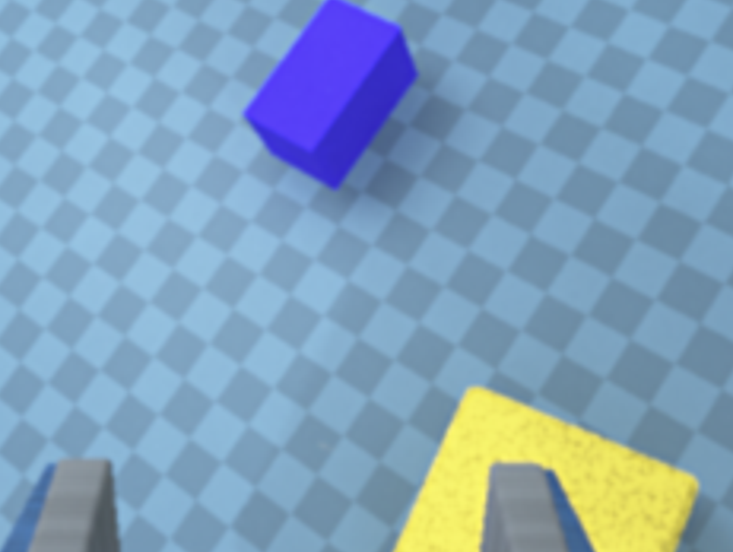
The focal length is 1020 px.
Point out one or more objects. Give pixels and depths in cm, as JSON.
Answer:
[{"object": "block", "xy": [331, 90], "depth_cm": 30.8}]

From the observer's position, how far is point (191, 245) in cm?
33.4

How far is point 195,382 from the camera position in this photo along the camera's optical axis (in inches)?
12.48

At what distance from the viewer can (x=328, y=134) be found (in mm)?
306

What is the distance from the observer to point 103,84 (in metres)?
0.366

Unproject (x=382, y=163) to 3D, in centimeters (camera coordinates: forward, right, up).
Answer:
(32.8, 0.5, 3.6)

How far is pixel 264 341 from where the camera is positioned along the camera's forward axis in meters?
0.316

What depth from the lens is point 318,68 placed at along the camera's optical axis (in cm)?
31.2

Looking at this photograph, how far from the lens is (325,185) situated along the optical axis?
1.083ft

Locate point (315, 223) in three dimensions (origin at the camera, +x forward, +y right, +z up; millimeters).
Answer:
(326, -16, 17)

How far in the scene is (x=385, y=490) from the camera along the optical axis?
0.292m
